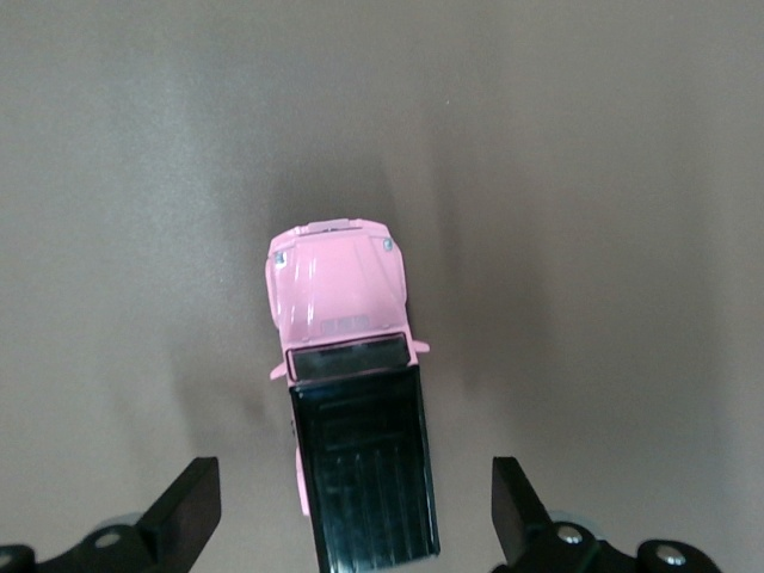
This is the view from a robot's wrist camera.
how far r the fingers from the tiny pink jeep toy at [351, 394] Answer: 3.2 centimetres
